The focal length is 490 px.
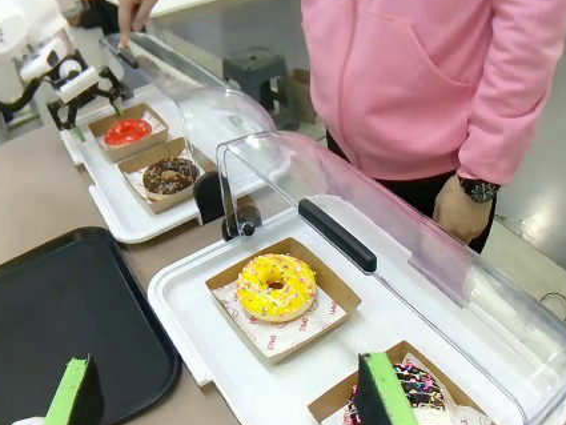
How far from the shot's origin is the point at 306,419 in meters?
0.452

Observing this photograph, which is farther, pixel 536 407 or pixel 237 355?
pixel 237 355

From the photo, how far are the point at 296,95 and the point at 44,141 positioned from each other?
4.426 ft

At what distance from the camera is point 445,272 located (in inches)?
20.26

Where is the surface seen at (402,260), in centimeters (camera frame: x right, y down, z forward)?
(14.0, 5.5, 55.3)

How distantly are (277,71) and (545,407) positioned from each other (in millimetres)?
1784

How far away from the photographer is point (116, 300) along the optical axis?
1.963 ft

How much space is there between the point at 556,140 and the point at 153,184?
2.160m

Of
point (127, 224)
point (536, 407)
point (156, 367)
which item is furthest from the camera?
point (127, 224)

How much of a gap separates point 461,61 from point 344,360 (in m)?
0.368

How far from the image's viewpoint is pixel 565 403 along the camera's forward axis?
16.20 inches

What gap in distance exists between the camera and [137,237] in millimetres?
654

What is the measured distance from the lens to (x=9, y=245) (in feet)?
2.312

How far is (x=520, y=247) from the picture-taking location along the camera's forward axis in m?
1.708

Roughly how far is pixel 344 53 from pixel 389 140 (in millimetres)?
129

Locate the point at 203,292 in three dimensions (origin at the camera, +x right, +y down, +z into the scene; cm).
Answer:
(-9.8, 9.9, 58.7)

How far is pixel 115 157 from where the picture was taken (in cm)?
80.8

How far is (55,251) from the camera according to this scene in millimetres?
686

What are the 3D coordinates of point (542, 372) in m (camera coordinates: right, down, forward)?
(0.255, 0.153, 0.410)

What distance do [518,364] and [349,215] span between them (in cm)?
27.1

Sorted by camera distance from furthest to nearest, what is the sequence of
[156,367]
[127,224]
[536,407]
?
[127,224] → [156,367] → [536,407]

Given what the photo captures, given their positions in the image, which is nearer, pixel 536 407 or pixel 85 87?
pixel 536 407
